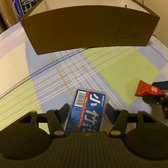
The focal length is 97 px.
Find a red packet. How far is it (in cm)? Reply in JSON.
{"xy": [146, 89], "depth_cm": 16.2}
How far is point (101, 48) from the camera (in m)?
0.249
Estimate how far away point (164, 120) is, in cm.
15.0
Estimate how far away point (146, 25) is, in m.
0.187
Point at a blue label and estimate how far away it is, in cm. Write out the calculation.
Pixel: (88, 107)
Endpoints: (70, 109), (103, 116)
Size in the image = √((103 − 70)² + (116 − 109)²) = 34 px
Real size ≈ 5.0 cm
Depth = focal length × real size / size in the image = 97 × 5.0 / 34 = 14.3 cm
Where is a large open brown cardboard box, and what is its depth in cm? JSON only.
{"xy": [90, 29], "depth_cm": 19.6}
